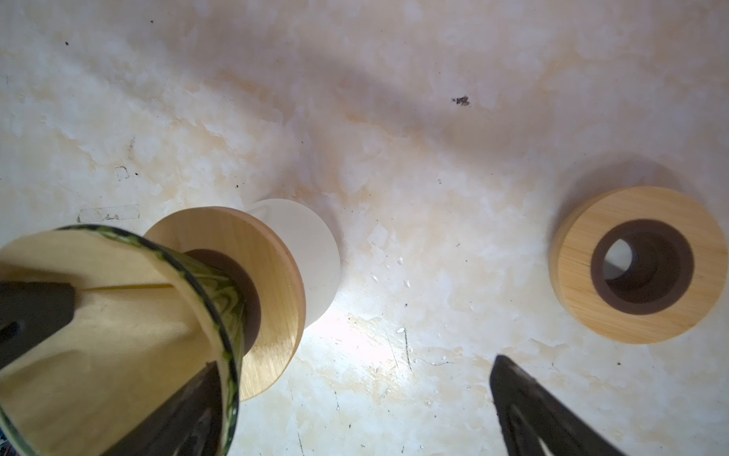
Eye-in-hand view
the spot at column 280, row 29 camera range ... 213 mm
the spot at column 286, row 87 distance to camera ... 218 mm
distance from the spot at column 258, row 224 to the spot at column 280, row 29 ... 168 mm
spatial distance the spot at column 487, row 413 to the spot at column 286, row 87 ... 307 mm
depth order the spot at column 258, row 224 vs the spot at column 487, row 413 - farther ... The spot at column 487, row 413
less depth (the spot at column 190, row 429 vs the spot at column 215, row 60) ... The spot at column 190, row 429
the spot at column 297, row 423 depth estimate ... 255 mm
